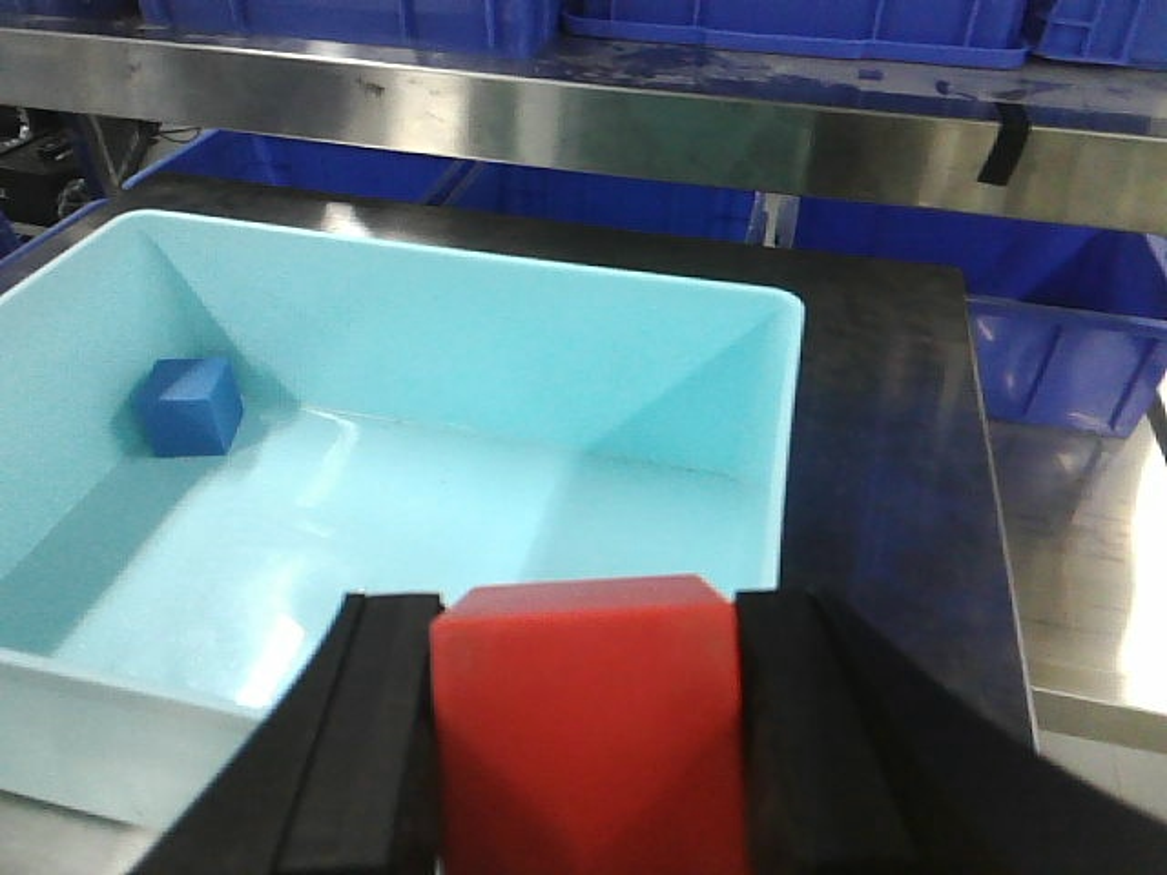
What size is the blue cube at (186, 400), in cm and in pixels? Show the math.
Real span ≈ 4.6 cm
Endpoints: (184, 360), (190, 456)
Apparent span = √((190 - 184)² + (456 - 360)²) = 96 px
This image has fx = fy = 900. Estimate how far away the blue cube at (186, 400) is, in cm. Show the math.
Distance from the camera = focal length · real span / apparent span = 900 · 4.6 / 96 = 43.1 cm
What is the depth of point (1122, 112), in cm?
55.7
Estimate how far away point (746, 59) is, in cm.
67.1
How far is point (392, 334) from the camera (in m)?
0.43
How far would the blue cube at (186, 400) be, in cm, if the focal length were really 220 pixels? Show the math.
Distance from the camera = focal length · real span / apparent span = 220 · 4.6 / 96 = 10.5 cm
